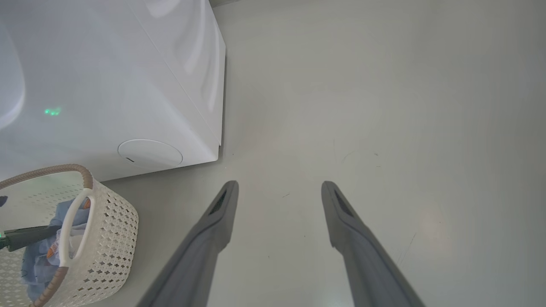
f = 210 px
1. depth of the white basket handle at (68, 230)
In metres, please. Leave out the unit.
0.259
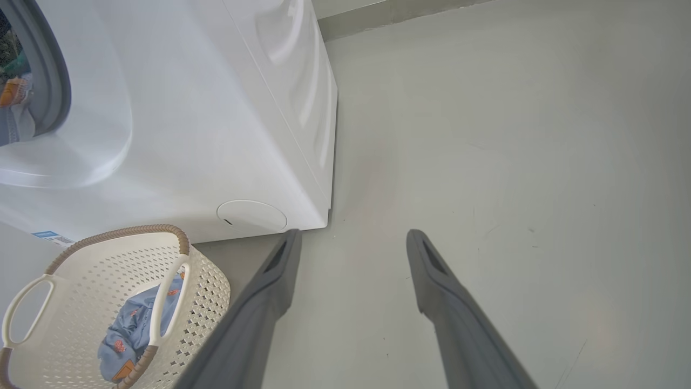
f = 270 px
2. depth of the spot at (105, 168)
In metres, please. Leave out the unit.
0.346
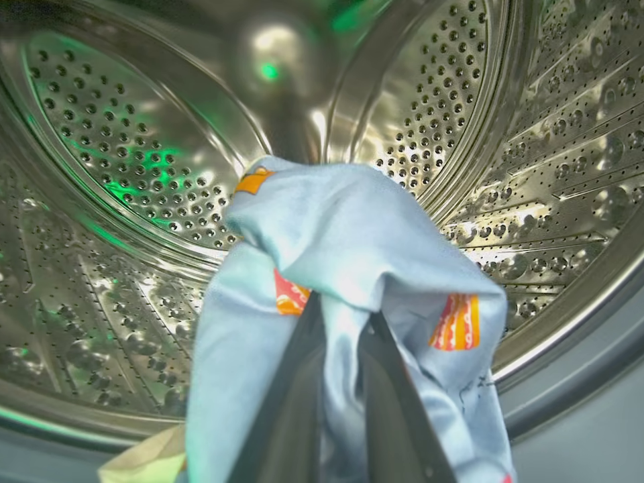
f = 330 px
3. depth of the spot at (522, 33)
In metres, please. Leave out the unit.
0.324
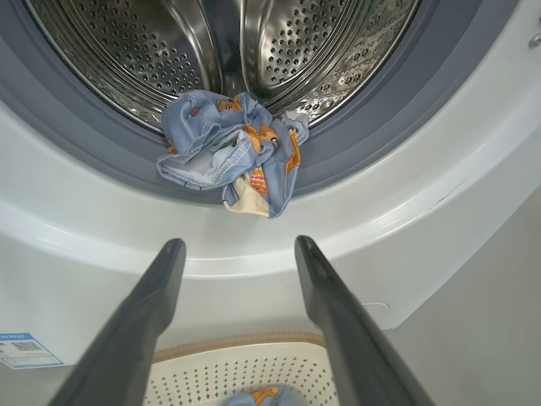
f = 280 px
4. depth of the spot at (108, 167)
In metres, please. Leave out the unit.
0.183
